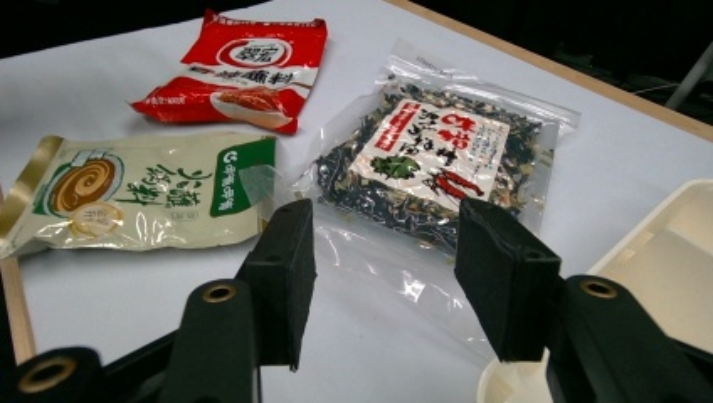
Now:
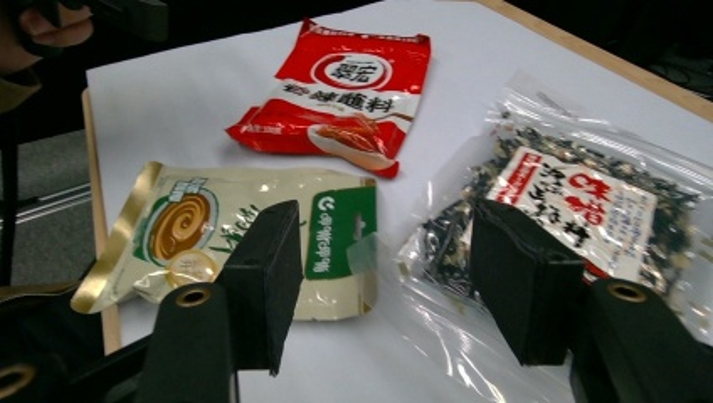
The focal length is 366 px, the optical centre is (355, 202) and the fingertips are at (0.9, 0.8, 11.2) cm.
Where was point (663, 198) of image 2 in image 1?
[515, 127]
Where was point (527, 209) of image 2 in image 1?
[405, 142]
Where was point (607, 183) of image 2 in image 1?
[473, 120]
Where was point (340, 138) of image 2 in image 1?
[241, 101]
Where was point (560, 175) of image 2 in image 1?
[435, 116]
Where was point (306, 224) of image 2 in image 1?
[211, 176]
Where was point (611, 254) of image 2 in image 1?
[473, 168]
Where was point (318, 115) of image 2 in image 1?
[222, 88]
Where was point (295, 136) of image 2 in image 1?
[199, 105]
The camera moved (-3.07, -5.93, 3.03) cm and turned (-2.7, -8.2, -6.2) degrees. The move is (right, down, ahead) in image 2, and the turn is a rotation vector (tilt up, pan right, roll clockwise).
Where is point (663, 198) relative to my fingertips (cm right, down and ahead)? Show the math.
Same point in image 1: (515, 127)
Lens distortion: small
Corrected for the turn = (515, 127) rotated by (2.7, 8.2, 6.2) degrees = (593, 124)
Shift in y = 124 - 198 = -74 px
Pixels from centre = 124 - 202 = -78 px
Depth = (focal length * move down - pixels from centre * move ahead) / shift = (366 * (-5.93) - (-78) * 3.03) / (-74) = (-2170.38 - (-236.34)) / (-74) = -1934.04 / (-74) = 26.1 cm
Right of the camera ≈ 22.2 cm
Down from the camera ≈ -0.3 cm
Offset = (right, down, depth) - fingertips = (22.2, -0.3, 26.1) - (0.9, 0.8, 11.2) = (21.3, -1.1, 14.9) cm
Between the fingers? no
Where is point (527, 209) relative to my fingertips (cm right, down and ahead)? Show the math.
Same point in image 1: (405, 142)
Lens distortion: small
Corrected for the turn = (405, 142) rotated by (2.7, 8.2, 6.2) degrees = (468, 131)
Shift in y = 131 - 209 = -78 px
Pixels from centre = 131 - 202 = -71 px
Depth = (focal length * move down - pixels from centre * move ahead) / shift = (366 * (-5.93) - (-71) * 3.03) / (-78) = (-2170.38 - (-215.13)) / (-78) = -1955.25 / (-78) = 25.1 cm
Right of the camera = (x - centre x) * depth / focal length = (527 - 355) * 25.1 / 366 = 11.8 cm
Down from the camera = (y - centre y) * depth / focal length = (209 - 202) * 25.1 / 366 = 0.5 cm
Offset = (right, down, depth) - fingertips = (11.8, 0.5, 25.1) - (0.9, 0.8, 11.2) = (10.9, -0.3, 13.9) cm
Between the fingers? no
